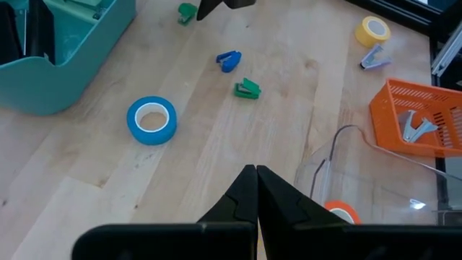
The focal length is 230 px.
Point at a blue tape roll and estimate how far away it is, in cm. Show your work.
Location: (148, 105)
Endpoints: (127, 120), (176, 120)
Apparent size = 176 - 127 = 49 px
True size ≈ 6.1 cm
Depth = focal length * true size / apparent size = 230 * 6.1 / 49 = 28.6 cm
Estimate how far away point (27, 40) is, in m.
0.298
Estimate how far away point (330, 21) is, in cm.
47.7
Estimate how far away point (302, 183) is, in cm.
33.3
